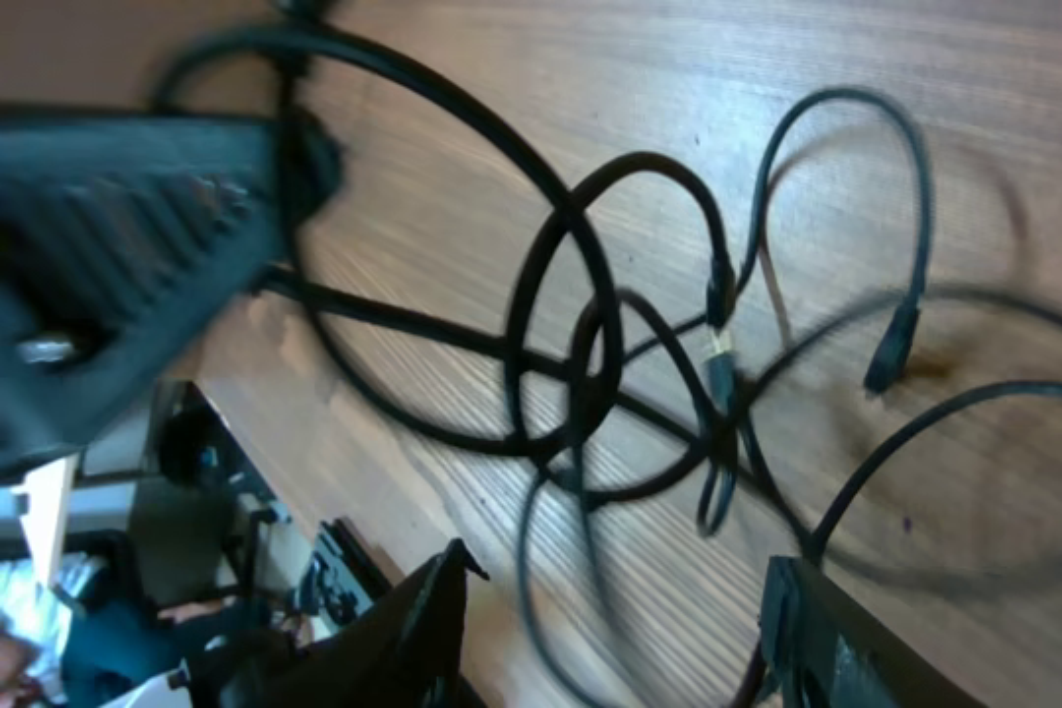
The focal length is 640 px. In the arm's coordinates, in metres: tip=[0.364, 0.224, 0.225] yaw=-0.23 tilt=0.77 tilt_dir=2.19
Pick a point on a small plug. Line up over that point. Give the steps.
Small plug: pixel (885, 372)
Spot straight below the gripper: (933, 452)
Offset right in the picture: about -0.020 m
Offset up in the picture: about 0.035 m
Picture right, in the arm's axes = (cos(yaw), sin(yaw)) = (cos(-0.23), sin(-0.23)) = (0.974, -0.228)
Picture up, in the arm's axes = (-sin(yaw), cos(yaw)) = (0.228, 0.974)
Move = offset right * picture right + offset up * picture up = -0.020 * (0.974, -0.228) + 0.035 * (0.228, 0.974) = (-0.011, 0.039) m
Target = tip + move = (0.364, 0.224) + (-0.011, 0.039) = (0.353, 0.263) m
Length of the move = sqrt((-0.011)^2 + 0.039^2) = 0.041 m
Lined up before the move (within 0.02 m)? 0.041 >= 0.02, so no
